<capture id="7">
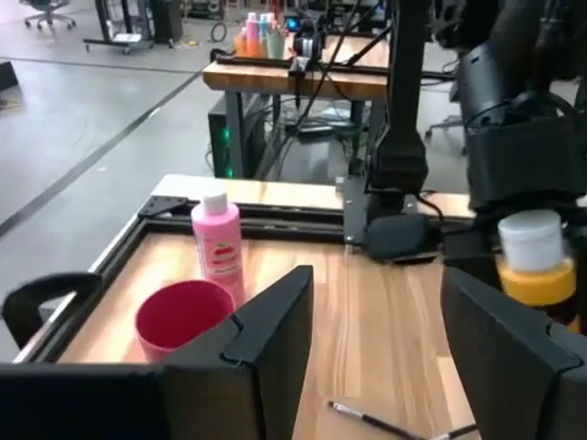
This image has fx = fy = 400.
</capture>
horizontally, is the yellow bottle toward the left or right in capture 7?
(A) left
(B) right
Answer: B
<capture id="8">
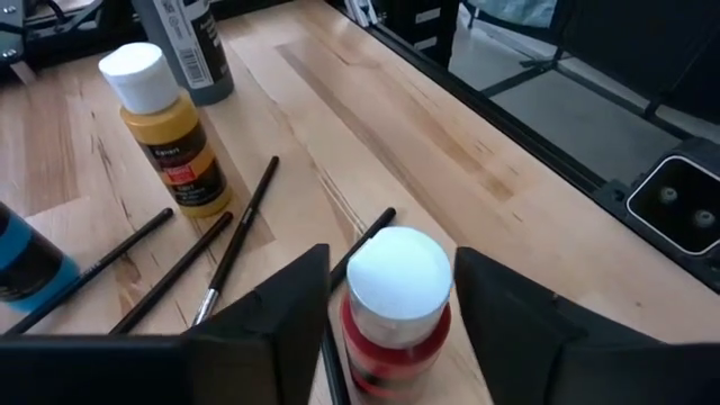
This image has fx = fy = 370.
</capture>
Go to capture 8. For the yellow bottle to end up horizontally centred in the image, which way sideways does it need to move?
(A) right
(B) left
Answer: A
